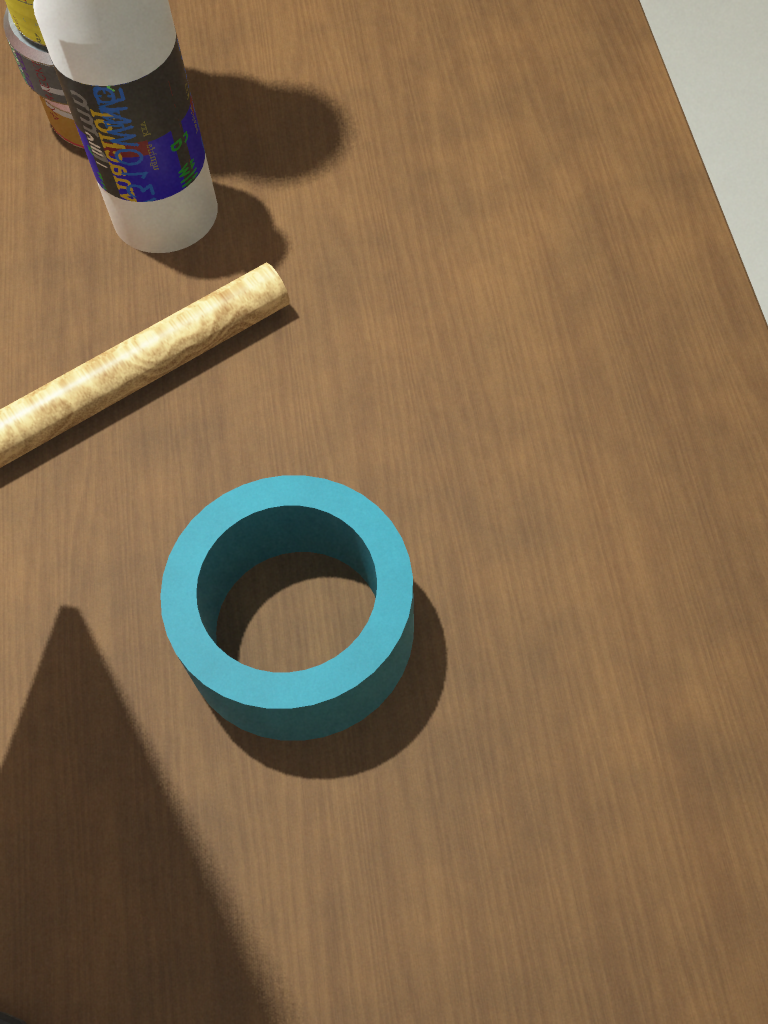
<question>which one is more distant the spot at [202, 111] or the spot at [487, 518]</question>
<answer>the spot at [202, 111]</answer>
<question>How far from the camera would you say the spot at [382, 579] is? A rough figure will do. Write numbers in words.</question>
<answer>forty-five centimetres</answer>
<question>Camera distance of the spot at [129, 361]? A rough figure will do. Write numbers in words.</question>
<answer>fifty-three centimetres</answer>
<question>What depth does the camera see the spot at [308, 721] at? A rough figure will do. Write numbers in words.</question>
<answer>forty-four centimetres</answer>
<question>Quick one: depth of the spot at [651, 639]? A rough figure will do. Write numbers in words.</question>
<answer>forty-eight centimetres</answer>
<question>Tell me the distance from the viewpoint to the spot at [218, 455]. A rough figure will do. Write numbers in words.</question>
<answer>fifty-four centimetres</answer>
